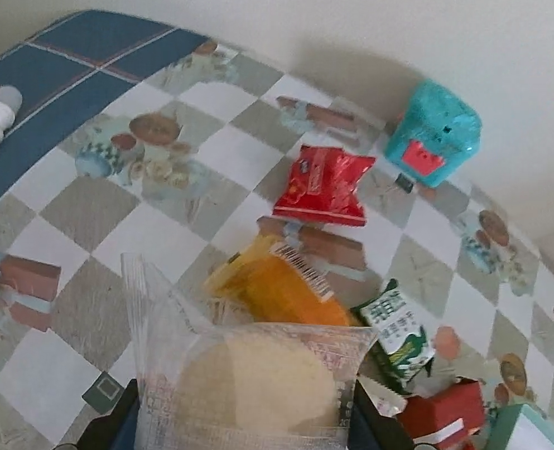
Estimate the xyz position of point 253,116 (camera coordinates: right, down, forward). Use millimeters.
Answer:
(-22, -113, 345)

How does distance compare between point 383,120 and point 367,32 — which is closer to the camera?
point 367,32

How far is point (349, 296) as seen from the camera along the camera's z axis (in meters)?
0.258

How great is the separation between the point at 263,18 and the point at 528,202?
1.312 feet

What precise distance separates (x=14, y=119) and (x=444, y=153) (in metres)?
0.434

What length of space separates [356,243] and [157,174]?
0.177 meters

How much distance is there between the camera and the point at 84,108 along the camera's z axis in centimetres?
30.4

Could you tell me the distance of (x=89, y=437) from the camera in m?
0.065

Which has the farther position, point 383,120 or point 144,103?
point 383,120

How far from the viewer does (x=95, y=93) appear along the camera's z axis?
0.320 m

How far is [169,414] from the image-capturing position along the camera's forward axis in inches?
3.60

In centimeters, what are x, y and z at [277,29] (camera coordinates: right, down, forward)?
(0.7, -25.0, 38.4)

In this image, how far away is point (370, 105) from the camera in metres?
0.399

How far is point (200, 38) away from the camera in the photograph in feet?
1.369

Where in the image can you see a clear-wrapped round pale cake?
[255,388]

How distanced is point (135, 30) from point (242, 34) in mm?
155

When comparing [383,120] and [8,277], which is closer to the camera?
[8,277]

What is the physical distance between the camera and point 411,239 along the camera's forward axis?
309mm
